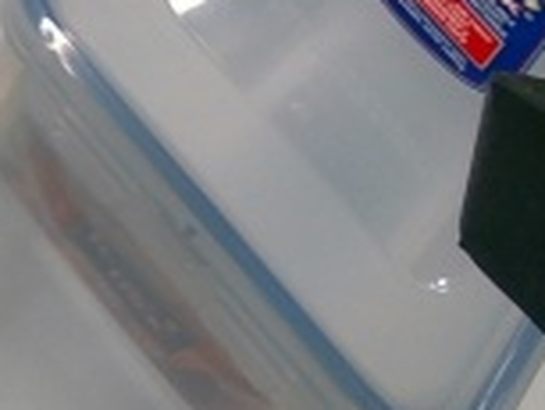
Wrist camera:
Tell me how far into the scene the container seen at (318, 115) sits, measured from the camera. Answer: 15.5 cm
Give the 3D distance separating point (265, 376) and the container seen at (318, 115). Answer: 5.0 cm
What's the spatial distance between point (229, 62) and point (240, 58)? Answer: 0.3 cm
